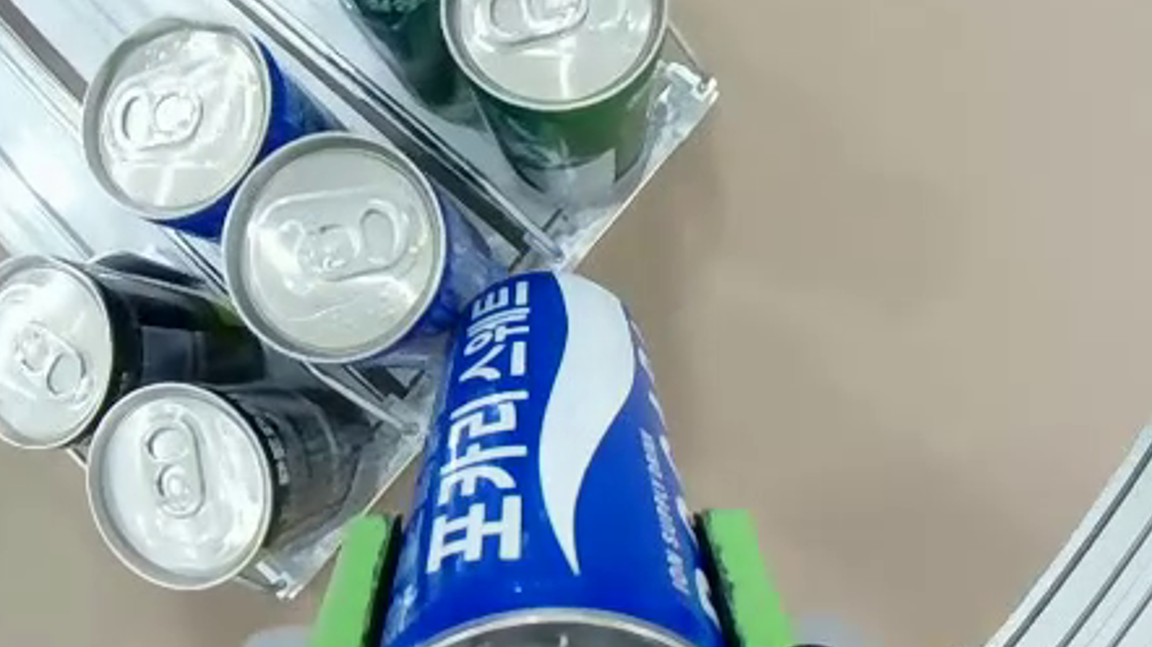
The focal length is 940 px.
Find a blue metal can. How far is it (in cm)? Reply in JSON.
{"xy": [355, 264], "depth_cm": 20.4}
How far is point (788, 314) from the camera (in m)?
0.339
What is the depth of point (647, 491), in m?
0.132
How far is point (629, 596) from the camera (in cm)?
10.6
